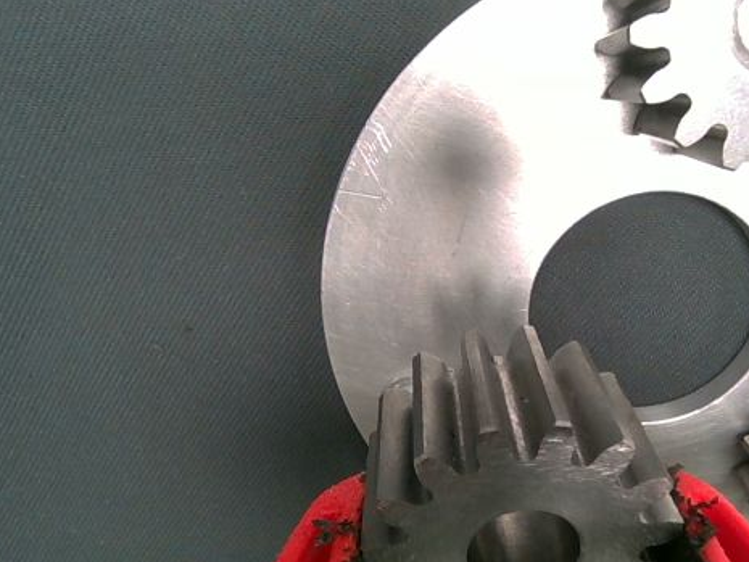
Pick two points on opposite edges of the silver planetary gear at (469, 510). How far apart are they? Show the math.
True size ≈ 4.0 cm
Edge pixels: (364, 555), (644, 437)
Size in pixels = √((644 − 364)² + (555 − 437)²) = 304 px
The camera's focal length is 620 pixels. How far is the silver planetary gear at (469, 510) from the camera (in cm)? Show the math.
Distance from the camera = focal length × true size ÷ size in pixels = 620 × 4.0 ÷ 304 = 8.2 cm
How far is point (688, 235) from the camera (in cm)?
12.8
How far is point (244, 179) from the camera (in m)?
0.127
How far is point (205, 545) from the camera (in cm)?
16.3
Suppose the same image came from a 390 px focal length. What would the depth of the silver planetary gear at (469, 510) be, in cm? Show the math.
Distance from the camera = focal length × true size ÷ size in pixels = 390 × 4.0 ÷ 304 = 5.1 cm
